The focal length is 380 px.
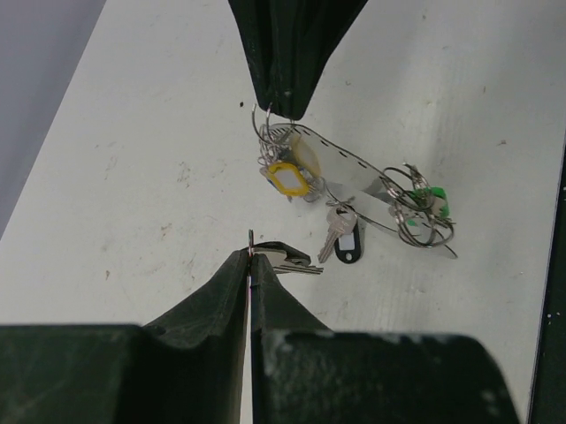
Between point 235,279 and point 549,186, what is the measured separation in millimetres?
260

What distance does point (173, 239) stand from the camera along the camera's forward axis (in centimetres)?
41.7

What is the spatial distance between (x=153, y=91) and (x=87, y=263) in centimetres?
25.0

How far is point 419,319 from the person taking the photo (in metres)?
0.281

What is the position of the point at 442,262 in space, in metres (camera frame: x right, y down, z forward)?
(0.118, 0.038, 0.287)

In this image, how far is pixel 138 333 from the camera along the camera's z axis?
0.038 metres

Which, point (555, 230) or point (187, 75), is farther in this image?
point (187, 75)

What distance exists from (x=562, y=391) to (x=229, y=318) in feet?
0.811

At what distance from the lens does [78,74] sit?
648 millimetres

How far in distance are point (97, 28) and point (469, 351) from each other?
805mm

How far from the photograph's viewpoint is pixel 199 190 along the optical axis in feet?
1.390

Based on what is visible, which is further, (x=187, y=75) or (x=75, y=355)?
(x=187, y=75)

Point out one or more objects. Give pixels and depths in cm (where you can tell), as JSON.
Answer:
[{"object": "keyring", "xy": [351, 168]}, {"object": "green key", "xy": [427, 200]}, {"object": "dark-headed key", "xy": [291, 259], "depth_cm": 16.7}, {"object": "yellow key", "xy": [286, 177]}, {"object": "black key", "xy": [345, 241], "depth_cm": 32.2}]

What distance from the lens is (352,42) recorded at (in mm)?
393

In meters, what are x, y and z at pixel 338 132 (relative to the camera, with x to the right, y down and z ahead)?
(0.052, -0.076, 0.366)

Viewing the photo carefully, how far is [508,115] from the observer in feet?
0.989

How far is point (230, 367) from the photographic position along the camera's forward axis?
3.36 inches

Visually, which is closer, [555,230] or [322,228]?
[555,230]
